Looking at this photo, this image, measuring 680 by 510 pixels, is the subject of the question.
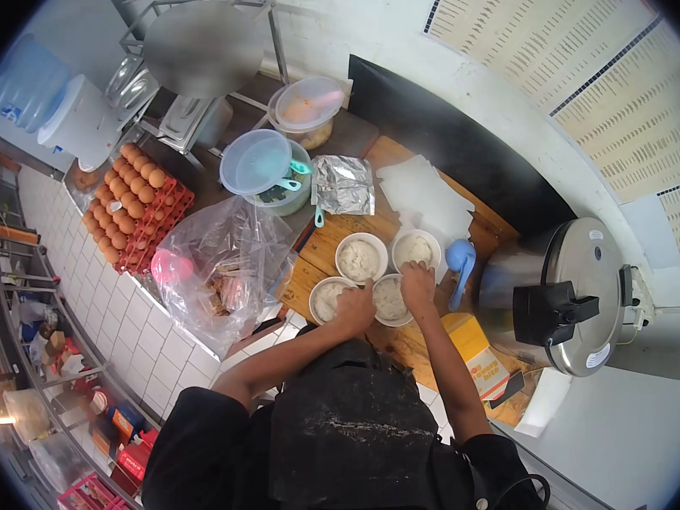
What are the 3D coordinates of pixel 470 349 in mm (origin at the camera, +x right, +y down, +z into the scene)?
(300, 215, 519)

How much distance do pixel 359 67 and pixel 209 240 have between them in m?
0.57

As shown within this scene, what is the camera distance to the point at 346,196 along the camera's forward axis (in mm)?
646

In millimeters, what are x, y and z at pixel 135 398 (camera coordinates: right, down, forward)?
(-1350, 914, 1118)

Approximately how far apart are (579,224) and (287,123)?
71.4 centimetres

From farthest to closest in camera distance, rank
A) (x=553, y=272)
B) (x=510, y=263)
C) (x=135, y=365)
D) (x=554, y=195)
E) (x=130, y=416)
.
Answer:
(x=135, y=365) > (x=130, y=416) > (x=510, y=263) > (x=554, y=195) > (x=553, y=272)

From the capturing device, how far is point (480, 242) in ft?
2.33

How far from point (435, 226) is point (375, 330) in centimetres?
33.5

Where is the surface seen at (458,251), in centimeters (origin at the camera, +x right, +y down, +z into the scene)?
(32.5, -1.0, 67.1)

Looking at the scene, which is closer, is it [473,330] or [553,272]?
[553,272]

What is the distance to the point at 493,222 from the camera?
28.46 inches

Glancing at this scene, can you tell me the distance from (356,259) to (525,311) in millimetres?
415

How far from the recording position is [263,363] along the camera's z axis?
15.47 inches

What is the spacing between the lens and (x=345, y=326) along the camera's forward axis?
1.576ft

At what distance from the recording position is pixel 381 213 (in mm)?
727

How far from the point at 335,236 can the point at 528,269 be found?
60.0cm

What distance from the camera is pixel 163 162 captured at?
0.66 meters

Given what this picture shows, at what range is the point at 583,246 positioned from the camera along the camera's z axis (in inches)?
14.44

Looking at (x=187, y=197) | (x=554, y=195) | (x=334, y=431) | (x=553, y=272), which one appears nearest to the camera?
(x=334, y=431)

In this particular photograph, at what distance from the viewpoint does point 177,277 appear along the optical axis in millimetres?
430

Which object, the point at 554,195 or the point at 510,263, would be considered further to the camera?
the point at 510,263

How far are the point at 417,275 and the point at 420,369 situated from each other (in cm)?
30.3

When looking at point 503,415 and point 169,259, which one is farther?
point 503,415
